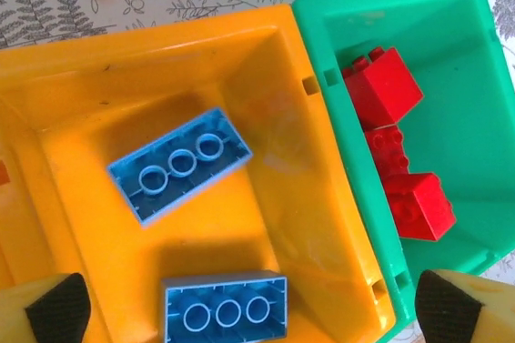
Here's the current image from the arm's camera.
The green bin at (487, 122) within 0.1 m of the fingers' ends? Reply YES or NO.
NO
